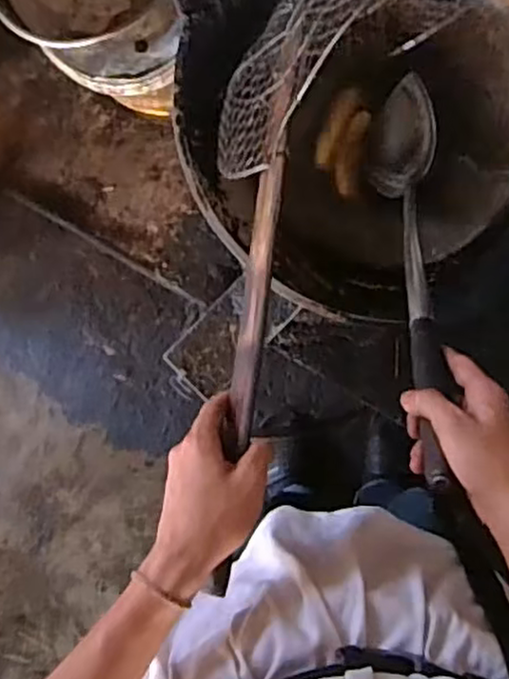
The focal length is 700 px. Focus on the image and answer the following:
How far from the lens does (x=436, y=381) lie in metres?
0.551

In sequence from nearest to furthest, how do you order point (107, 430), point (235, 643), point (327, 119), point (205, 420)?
point (235, 643), point (205, 420), point (327, 119), point (107, 430)

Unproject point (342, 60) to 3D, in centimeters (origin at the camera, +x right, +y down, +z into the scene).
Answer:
(9.7, -30.4, 79.5)

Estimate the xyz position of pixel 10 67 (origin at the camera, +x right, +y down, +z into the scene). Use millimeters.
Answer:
(-562, -625, 1722)

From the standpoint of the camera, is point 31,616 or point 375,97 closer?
point 375,97

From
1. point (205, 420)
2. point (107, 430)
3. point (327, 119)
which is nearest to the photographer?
point (205, 420)

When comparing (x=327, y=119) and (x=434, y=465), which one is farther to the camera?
(x=327, y=119)

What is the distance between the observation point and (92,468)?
1.650 m

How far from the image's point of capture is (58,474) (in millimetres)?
1660

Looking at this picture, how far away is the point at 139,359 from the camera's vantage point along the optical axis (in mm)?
1638

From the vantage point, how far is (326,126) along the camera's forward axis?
82.6 centimetres

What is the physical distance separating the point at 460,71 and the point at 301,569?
1.963 ft

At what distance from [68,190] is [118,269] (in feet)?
0.677

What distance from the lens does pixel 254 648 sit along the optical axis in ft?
1.504

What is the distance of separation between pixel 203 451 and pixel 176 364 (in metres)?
0.454

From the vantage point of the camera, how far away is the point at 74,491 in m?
1.666

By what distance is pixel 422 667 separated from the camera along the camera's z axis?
418 millimetres

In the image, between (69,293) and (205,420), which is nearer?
(205,420)

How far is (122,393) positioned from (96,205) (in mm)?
430

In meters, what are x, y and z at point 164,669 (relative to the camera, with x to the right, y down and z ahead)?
(-0.066, 0.241, 0.497)

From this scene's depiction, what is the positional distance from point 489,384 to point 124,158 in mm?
1314

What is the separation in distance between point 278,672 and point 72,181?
4.557 feet

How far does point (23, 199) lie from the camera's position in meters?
1.665
